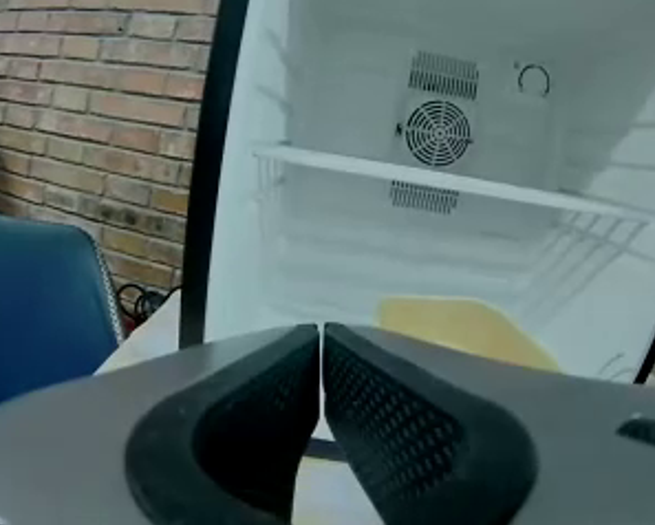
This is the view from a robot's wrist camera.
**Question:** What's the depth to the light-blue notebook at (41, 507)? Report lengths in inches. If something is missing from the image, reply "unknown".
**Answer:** unknown

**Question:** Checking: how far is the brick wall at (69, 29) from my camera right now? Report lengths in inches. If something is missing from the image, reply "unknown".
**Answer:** It's about 20.1 inches away.

